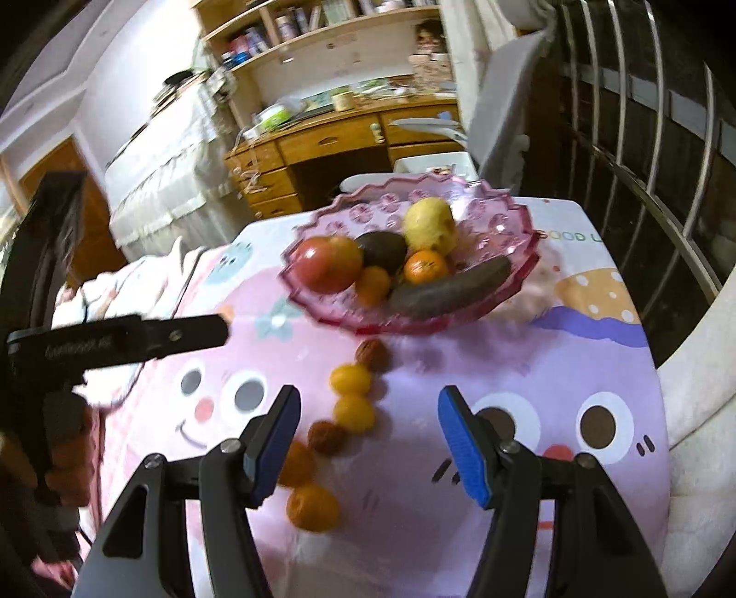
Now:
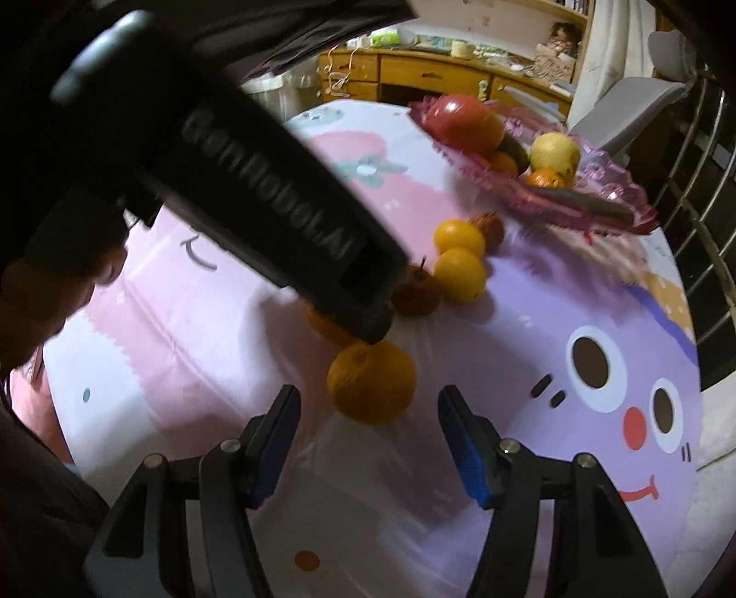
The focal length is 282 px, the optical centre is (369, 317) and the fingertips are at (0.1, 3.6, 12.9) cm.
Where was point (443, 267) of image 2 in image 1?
[339, 415]
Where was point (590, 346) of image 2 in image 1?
[493, 411]
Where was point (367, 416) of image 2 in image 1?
[322, 527]
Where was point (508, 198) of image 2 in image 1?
[379, 328]
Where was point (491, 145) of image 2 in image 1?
[354, 272]
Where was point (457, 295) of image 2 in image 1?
[355, 431]
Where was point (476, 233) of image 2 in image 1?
[359, 372]
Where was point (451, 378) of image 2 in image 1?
[367, 489]
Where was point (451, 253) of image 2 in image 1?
[342, 401]
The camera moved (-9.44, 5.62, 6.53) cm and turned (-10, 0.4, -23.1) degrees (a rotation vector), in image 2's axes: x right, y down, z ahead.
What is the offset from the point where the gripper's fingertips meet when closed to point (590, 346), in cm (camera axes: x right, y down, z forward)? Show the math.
Match in image 1: (493, 411)
Lens distortion: too large to triangulate
Depth by eye: about 15.8 cm
Right of the camera: about 16.1 cm
Down from the camera: about 2.1 cm
Offset = (right, down, depth) - fingertips = (16.1, 2.1, 15.8) - (0.1, 3.6, 12.9) = (16.0, -1.5, 2.9) cm
Would the fingertips close on that exact spot? no
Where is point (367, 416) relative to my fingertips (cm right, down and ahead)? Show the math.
Match in image 1: (322, 527)
Lens distortion: too large to triangulate
Depth by eye: about 11.7 cm
Right of the camera: about -0.1 cm
Down from the camera: about 4.3 cm
Offset = (right, down, depth) - fingertips = (-0.1, 4.3, 11.7) - (0.1, 3.6, 12.9) = (-0.2, 0.7, -1.2) cm
Would the fingertips close on that exact spot? yes
